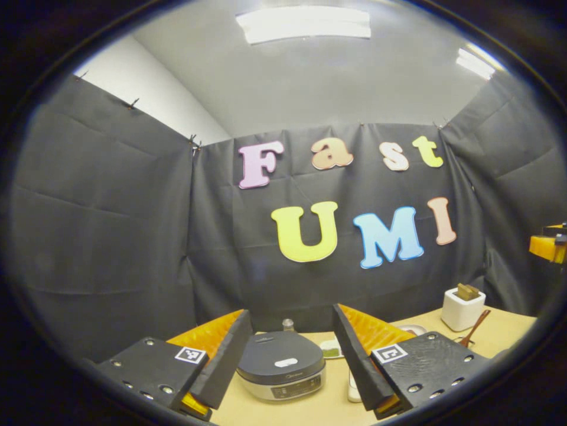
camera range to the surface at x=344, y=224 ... 0.960 m.
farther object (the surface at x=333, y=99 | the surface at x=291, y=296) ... The surface at x=333, y=99.
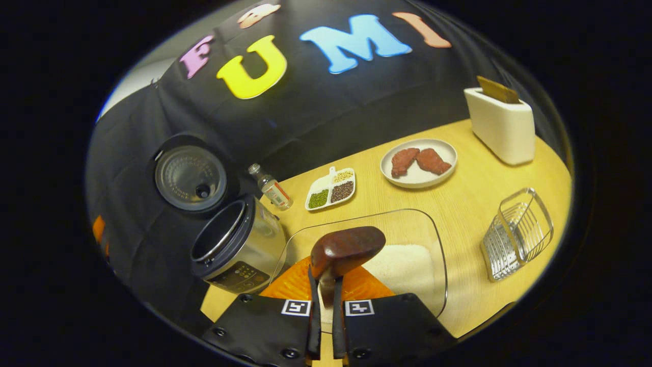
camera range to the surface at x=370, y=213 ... 0.352 m.
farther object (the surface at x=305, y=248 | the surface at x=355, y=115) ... The surface at x=355, y=115.
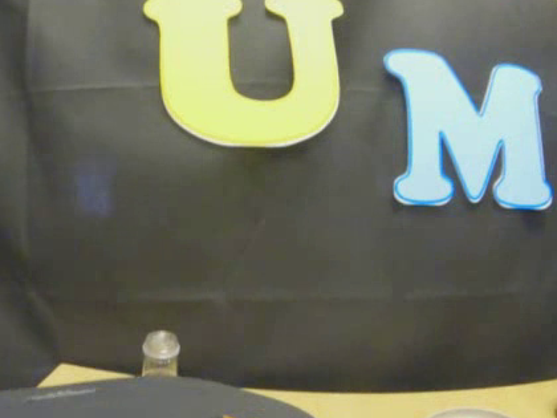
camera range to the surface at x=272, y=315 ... 0.722 m.
